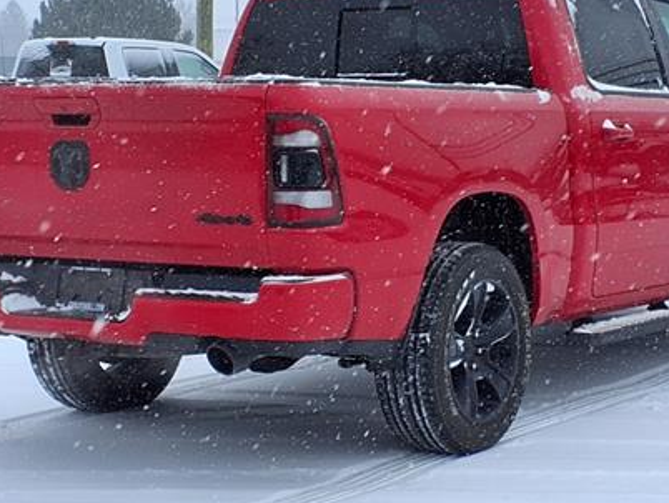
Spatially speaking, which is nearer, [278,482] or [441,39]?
[278,482]

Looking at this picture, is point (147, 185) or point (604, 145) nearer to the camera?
point (147, 185)

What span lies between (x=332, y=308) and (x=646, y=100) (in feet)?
7.78

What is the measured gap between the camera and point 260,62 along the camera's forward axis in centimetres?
751

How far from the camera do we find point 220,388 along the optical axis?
24.1 ft

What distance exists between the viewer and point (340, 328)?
521cm

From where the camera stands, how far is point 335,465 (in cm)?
580

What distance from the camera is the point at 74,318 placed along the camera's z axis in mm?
5440

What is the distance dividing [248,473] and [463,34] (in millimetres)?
2195

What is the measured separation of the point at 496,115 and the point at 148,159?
4.52 feet

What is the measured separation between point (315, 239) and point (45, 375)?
204cm

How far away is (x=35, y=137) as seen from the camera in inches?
218

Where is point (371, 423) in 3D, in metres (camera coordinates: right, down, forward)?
(0.16, 0.71, 6.53)

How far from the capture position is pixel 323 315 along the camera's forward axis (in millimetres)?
5133

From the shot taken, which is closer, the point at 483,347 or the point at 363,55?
the point at 483,347

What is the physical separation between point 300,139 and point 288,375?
2.84m

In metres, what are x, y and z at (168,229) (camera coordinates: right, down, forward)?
(-0.55, -0.08, 5.25)

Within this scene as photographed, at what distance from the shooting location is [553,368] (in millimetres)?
7808

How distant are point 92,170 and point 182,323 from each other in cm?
65

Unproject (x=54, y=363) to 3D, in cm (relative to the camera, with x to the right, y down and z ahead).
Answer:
(-117, 47, 661)

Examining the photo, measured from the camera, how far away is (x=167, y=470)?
5773 millimetres
